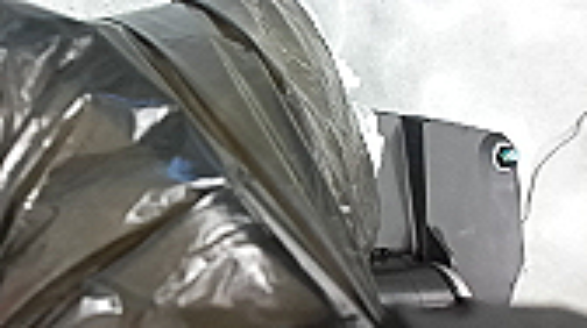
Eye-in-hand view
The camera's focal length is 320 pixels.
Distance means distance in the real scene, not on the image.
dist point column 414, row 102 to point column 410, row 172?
16.3 inches

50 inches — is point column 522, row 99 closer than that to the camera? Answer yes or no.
yes

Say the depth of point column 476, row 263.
21.7 inches

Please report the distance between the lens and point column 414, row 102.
35.3 inches

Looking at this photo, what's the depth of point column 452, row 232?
21.3 inches

